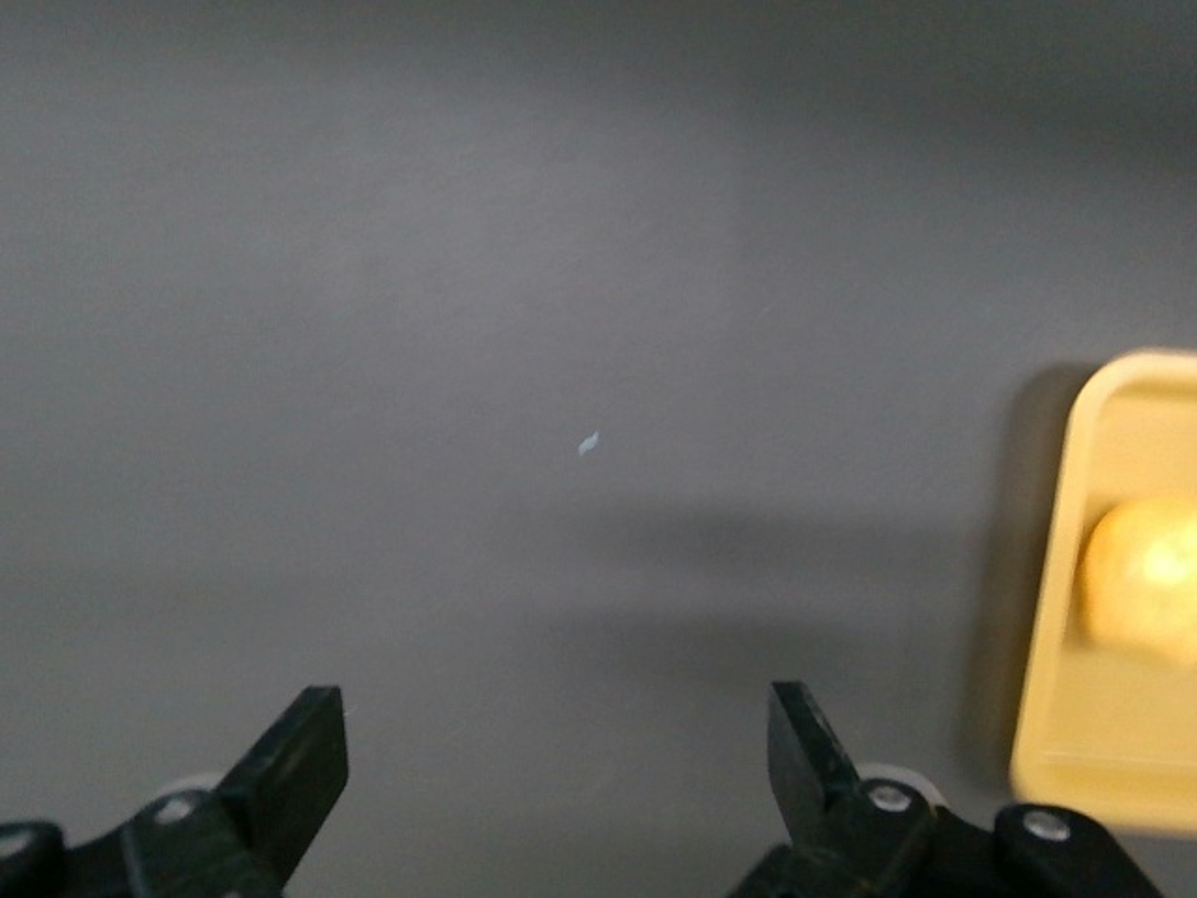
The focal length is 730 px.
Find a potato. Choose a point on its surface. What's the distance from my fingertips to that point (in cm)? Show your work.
Where the fingertips would meet: pixel (558, 731), depth ≈ 16.4 cm
Potato: pixel (1141, 556), depth ≈ 36.9 cm
Forward = object depth − fingertip depth = 36.9 − 16.4 = 20.5 cm
Right of the fingertips ≈ 28.6 cm
Down from the fingertips ≈ -1.1 cm
Distance = √(forward² + right² + down²) = √(20.5² + 28.6² + (-1.1)²) = 35.2 cm
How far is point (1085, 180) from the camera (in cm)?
38.6
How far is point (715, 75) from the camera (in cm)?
38.0
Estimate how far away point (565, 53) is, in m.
0.379
